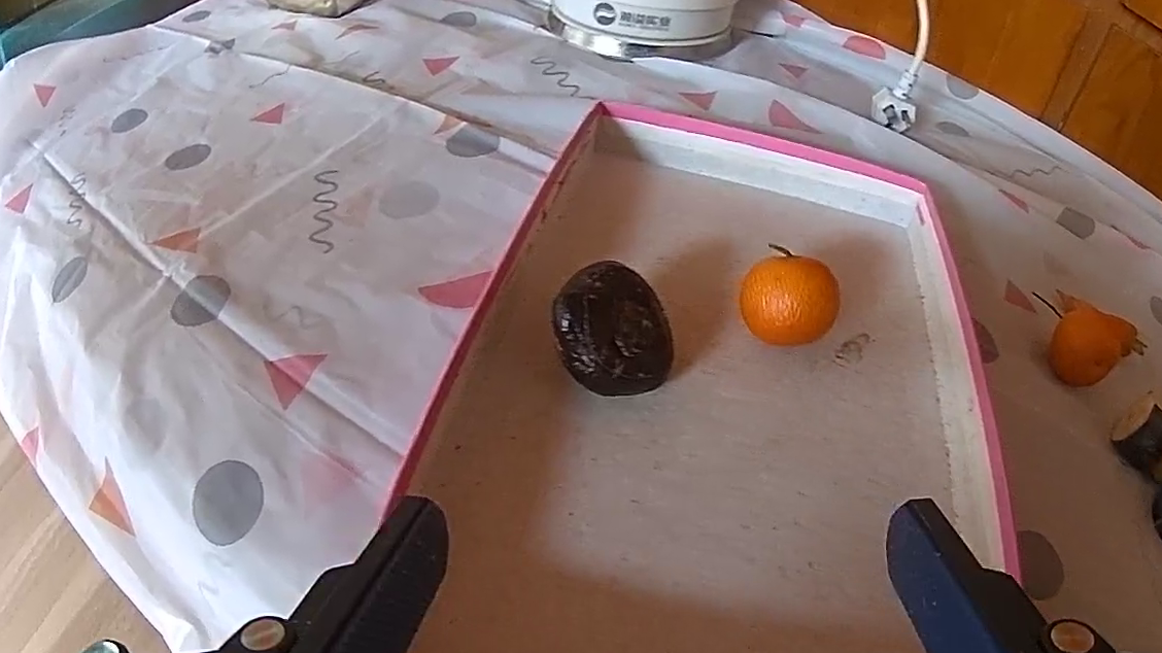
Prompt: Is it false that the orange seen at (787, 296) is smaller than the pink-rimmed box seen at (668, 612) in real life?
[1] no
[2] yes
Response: 1

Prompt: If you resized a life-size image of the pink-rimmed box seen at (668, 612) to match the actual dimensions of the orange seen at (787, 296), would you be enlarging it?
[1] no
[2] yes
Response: 1

